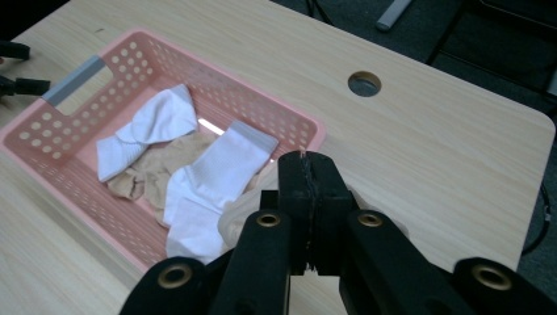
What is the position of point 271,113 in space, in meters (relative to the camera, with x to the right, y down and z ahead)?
(-0.008, -0.051, 0.334)

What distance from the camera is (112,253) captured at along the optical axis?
1.065ft

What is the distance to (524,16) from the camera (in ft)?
2.695

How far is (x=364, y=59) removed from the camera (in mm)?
442

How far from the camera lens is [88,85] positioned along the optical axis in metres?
0.438

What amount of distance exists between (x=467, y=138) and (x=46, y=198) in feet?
1.795

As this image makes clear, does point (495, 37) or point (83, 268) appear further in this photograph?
point (495, 37)

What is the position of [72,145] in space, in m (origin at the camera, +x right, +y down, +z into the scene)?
(-0.266, -0.016, 0.368)

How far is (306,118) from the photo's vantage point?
0.300 m

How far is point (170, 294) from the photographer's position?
0.052m

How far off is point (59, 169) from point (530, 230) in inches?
49.40

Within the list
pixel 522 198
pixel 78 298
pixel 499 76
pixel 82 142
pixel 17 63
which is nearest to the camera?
pixel 78 298

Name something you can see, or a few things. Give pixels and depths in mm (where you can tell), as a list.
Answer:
- beige sock [239, 219]
- pink plastic basket [217, 72]: 335 mm

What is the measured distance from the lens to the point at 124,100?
403 millimetres

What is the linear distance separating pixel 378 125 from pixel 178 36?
14.02 inches

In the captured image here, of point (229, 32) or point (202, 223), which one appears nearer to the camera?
point (202, 223)

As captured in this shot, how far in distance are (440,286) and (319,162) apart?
56 millimetres

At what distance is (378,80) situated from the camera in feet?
1.396
